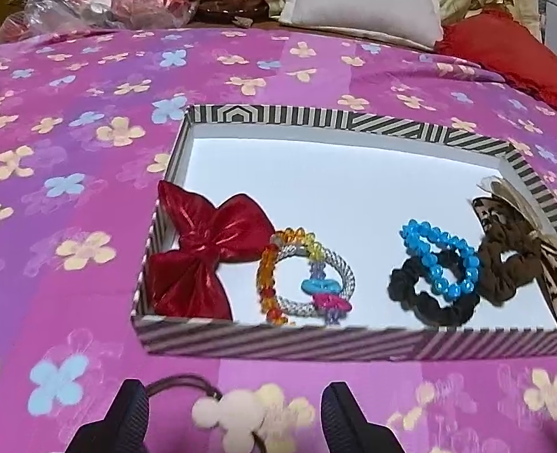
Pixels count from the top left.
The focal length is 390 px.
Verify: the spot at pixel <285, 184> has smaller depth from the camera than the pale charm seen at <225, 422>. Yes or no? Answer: No.
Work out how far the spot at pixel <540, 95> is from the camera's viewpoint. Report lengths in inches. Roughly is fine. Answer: Close to 25 in.
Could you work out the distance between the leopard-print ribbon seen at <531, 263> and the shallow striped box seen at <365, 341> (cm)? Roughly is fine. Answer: My estimate is 17 cm.
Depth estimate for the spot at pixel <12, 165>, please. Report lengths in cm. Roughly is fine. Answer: It's about 31 cm away.
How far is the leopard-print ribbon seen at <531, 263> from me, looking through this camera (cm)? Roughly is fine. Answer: Its depth is about 25 cm.
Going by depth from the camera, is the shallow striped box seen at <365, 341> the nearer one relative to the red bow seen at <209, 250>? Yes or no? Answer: Yes.
